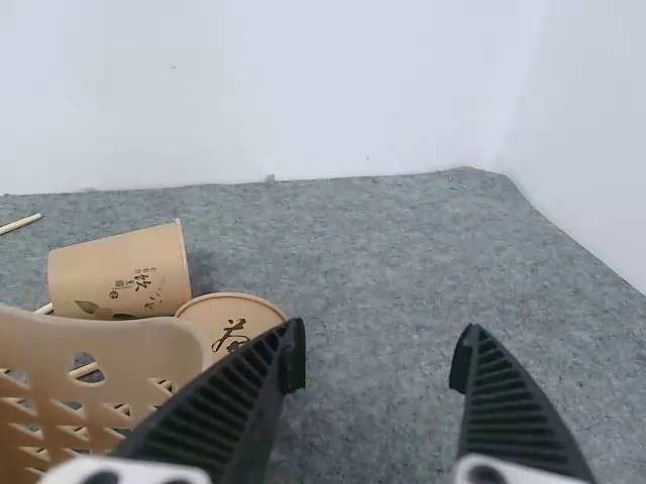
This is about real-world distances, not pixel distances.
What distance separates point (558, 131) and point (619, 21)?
0.438 feet

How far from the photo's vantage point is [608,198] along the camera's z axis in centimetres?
51.8

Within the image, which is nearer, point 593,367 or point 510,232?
point 593,367

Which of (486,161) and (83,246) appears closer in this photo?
(83,246)

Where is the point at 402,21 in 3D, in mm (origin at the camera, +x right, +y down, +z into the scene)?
(79, -249, 512)

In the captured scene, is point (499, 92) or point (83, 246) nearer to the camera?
point (83, 246)

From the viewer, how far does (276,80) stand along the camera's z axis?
19.81 inches

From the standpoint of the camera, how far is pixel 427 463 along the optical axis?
284 mm

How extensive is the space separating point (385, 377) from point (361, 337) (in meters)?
0.05

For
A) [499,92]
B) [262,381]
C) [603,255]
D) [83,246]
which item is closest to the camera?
[262,381]

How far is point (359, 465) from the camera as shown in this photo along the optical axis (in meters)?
0.28

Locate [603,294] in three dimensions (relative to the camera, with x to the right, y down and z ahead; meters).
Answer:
(0.276, 0.053, 0.465)

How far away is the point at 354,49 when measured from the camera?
51.5 cm

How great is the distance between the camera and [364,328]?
38.7 cm

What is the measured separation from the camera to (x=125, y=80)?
1.459 feet

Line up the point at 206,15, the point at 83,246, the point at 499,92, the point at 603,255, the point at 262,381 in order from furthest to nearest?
the point at 499,92
the point at 603,255
the point at 206,15
the point at 83,246
the point at 262,381

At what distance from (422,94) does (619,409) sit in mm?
409

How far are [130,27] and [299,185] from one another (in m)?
0.25

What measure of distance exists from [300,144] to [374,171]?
0.12 metres

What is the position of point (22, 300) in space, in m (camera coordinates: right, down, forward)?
(-0.251, 0.047, 0.370)

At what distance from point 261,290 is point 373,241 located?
0.485 feet

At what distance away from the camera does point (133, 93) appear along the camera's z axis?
455 mm

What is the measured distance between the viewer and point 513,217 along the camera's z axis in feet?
1.89
